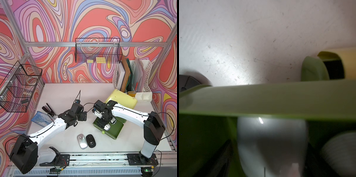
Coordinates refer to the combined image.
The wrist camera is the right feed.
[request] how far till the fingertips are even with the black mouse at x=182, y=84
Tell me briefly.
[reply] It's 6.9 centimetres.
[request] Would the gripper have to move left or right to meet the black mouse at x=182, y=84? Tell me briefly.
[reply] The black mouse at x=182, y=84? left.
